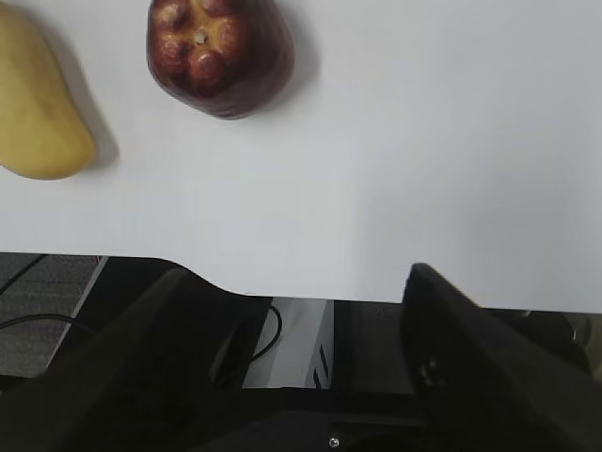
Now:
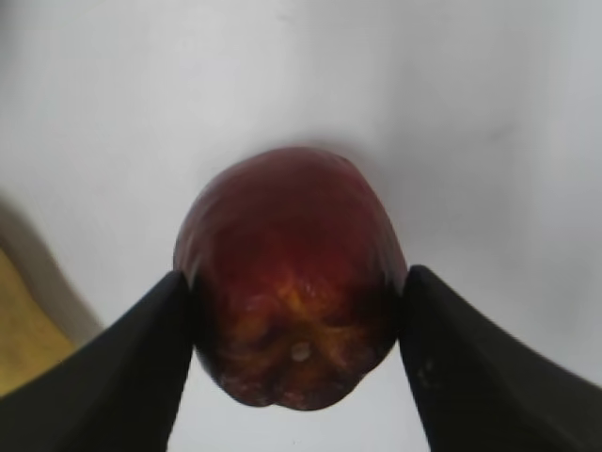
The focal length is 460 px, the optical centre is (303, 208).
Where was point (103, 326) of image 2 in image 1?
[117, 140]
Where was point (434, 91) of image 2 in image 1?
out of view
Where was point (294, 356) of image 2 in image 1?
[196, 39]
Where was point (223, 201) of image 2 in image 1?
out of view
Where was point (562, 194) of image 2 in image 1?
[410, 37]
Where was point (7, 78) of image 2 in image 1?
out of view
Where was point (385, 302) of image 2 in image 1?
[252, 24]
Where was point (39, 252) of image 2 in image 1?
[83, 79]
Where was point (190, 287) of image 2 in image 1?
on the gripper
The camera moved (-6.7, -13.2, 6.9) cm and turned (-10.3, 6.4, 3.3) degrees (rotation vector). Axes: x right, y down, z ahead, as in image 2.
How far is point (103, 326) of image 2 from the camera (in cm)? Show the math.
In image 1: (117, 140)
Lens distortion: small
Corrected for the turn = (117, 140) rotated by (10.3, -6.4, -3.3) degrees = (38, 59)
Parallax in y = 59 - 326 = -267 px
Pixels from centre = 59 - 208 = -149 px
Depth = (focal length * move down - pixels from centre * move ahead) / parallax = (460 * (-13.2) - (-149) * 6.9) / (-267) = (-6072 - (-1028.1)) / (-267) = -5043.9 / (-267) = 18.9 cm
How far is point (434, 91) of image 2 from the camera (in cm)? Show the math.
In image 1: out of view, so can't triangulate
Depth by eye: about 14.8 cm
